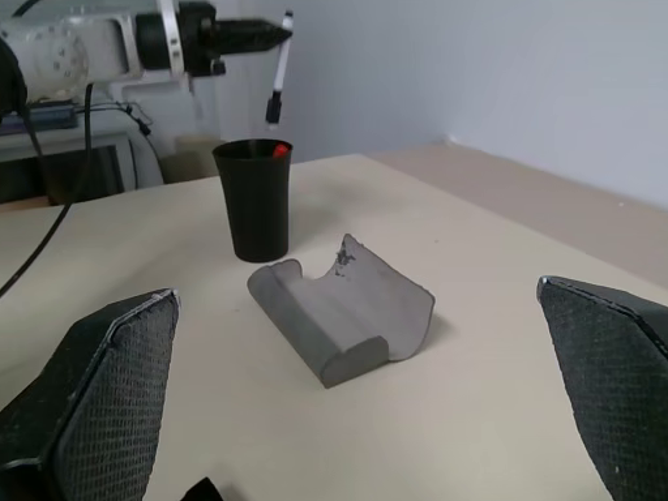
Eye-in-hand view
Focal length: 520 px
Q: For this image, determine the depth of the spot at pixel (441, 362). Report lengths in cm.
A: The depth is 38.5 centimeters.
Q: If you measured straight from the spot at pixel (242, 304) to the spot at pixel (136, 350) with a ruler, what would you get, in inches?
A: Roughly 15.4 inches.
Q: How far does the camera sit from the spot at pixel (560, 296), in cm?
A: Looks like 9.5 centimeters.
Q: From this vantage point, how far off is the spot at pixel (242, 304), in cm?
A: Approximately 46.2 centimeters.
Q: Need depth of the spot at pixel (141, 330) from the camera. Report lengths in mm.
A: Roughly 80 millimeters.
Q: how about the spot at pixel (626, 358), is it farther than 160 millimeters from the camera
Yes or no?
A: No.
